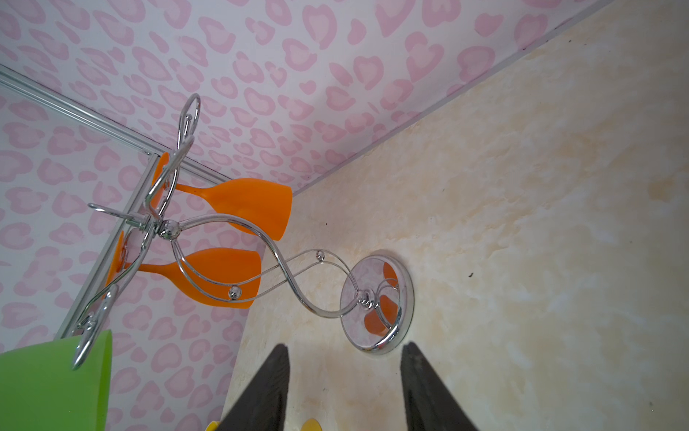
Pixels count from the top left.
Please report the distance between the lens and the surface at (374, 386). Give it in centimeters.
The camera is 35.6 centimeters from the surface at (374, 386).

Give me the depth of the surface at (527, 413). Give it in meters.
0.230 meters.

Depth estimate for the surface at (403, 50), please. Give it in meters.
0.428 meters or so.

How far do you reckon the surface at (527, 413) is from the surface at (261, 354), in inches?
~22.6 inches

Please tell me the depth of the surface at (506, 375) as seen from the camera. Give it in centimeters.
About 25.1 centimeters.

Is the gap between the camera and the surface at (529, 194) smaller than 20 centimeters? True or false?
false

